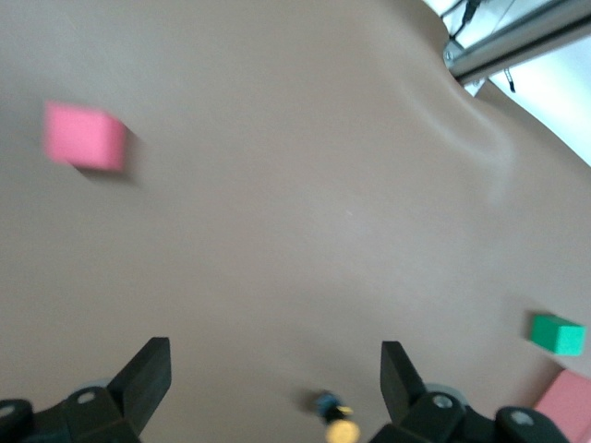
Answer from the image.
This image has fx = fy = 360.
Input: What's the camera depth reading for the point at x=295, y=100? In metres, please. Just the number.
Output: 0.496
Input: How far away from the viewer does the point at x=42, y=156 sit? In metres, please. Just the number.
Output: 0.447
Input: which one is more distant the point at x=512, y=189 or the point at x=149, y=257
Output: point at x=512, y=189
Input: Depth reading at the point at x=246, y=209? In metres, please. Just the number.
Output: 0.503
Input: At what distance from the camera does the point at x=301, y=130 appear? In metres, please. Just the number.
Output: 0.503
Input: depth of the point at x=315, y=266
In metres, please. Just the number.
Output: 0.531
